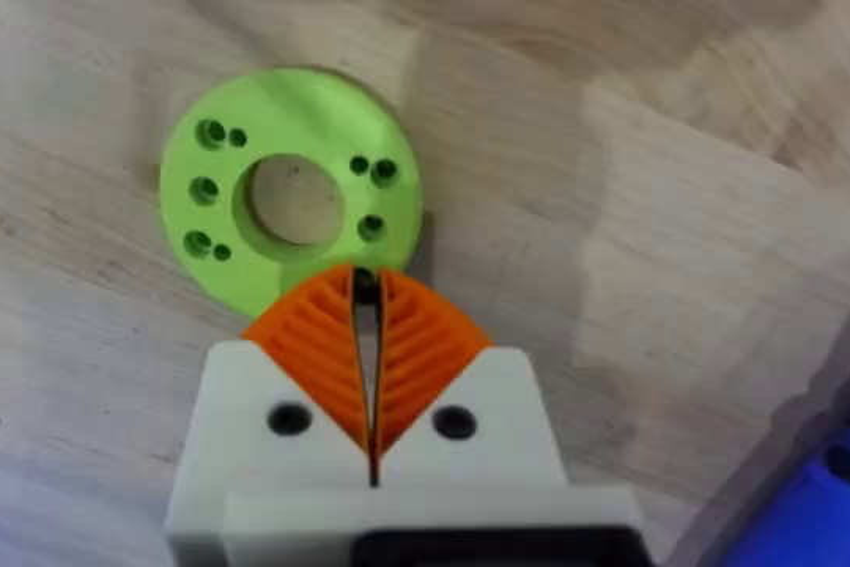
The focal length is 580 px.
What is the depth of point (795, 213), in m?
0.208
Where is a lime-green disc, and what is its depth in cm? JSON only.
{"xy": [284, 111], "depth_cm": 18.5}
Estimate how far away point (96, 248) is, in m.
0.227
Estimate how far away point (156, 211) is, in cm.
22.1
